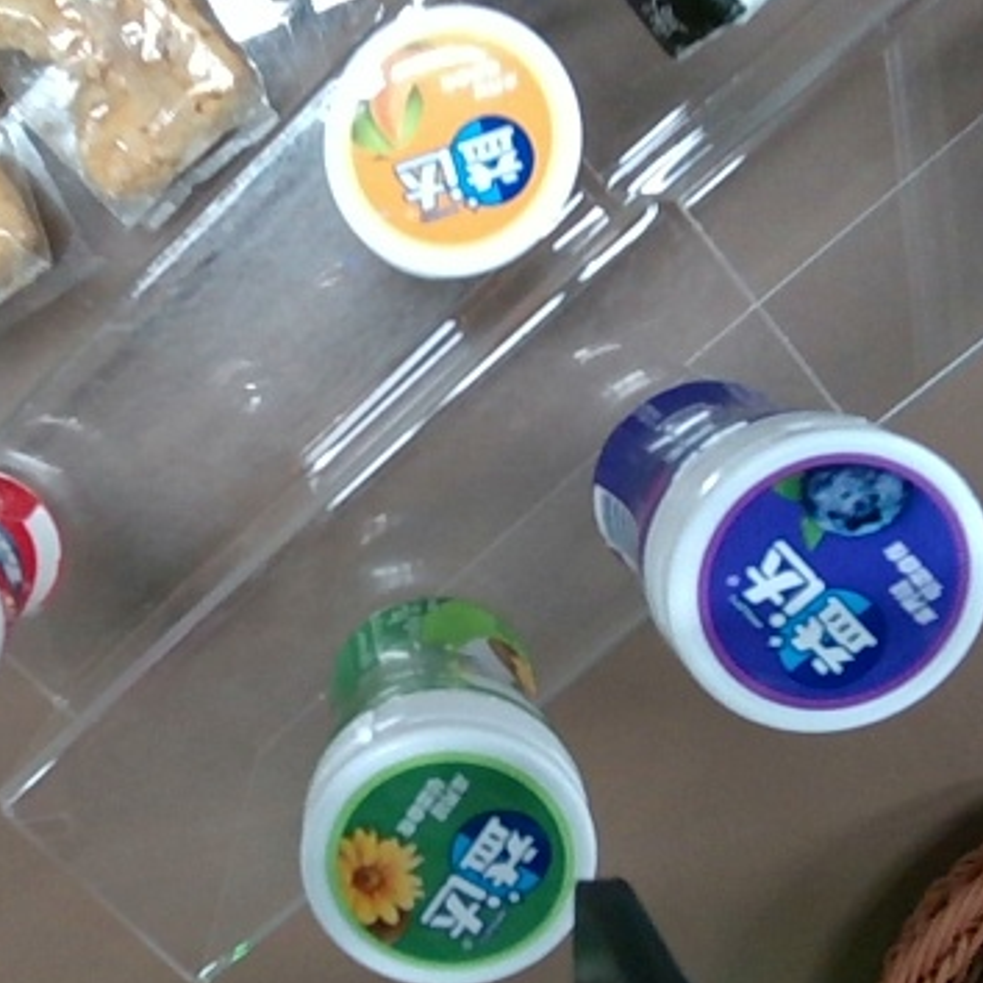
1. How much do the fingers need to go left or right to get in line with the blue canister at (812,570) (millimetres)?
Right: 90 mm.
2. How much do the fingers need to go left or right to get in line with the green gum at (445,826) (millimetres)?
Right: 29 mm.
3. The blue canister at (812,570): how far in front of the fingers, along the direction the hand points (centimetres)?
3.1 cm.
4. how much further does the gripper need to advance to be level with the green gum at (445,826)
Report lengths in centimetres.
4.0 cm.
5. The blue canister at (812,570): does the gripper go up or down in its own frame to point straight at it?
Up.
